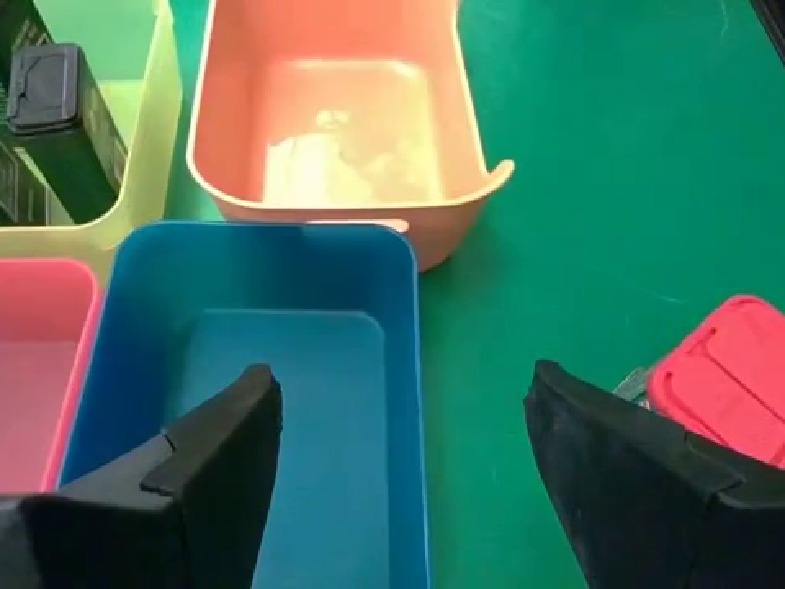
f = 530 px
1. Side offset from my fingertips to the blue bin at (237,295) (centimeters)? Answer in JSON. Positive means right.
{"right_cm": -7.0}
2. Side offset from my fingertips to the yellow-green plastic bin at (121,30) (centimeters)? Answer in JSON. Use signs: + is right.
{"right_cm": -16.0}
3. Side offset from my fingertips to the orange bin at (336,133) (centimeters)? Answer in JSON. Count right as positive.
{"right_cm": -2.2}
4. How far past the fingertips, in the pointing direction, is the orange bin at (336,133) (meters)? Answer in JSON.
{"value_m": 0.268}
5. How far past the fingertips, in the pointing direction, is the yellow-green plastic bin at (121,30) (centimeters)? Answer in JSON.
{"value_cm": 28.0}
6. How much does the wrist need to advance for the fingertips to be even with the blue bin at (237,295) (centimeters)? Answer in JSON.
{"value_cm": 15.9}
